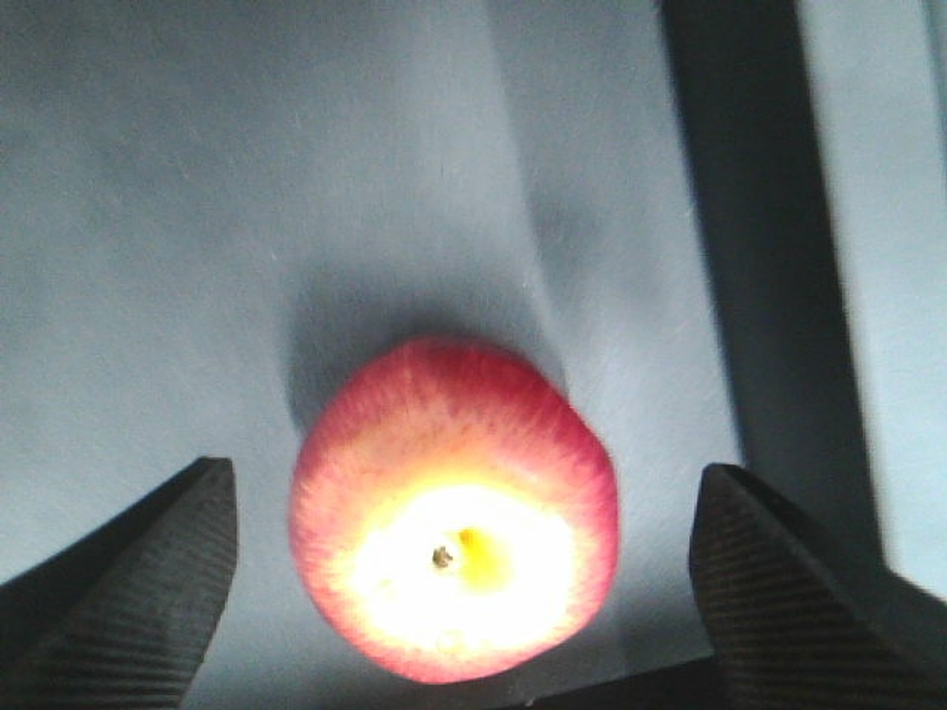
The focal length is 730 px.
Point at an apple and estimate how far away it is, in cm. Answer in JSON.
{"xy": [455, 511], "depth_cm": 14.1}
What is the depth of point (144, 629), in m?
0.086
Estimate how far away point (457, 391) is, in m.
0.147
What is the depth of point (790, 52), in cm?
16.3
